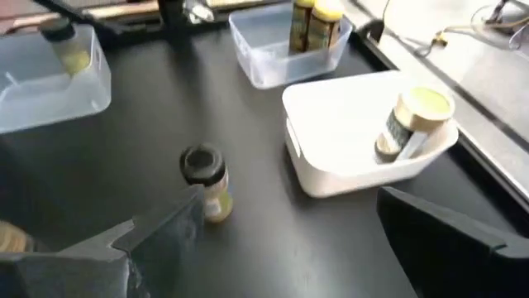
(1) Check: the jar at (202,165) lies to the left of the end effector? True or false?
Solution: true
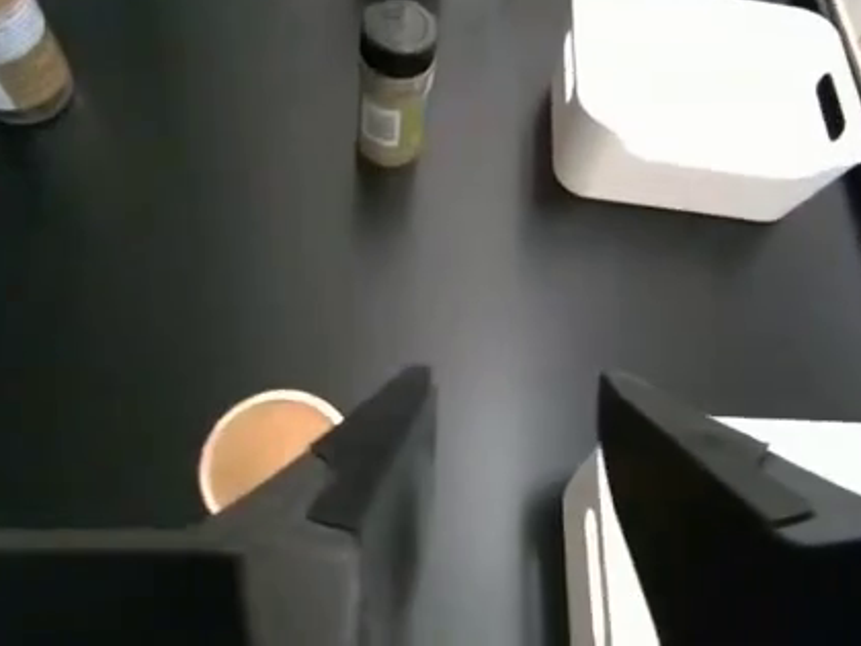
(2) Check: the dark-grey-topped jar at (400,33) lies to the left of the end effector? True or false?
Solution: true
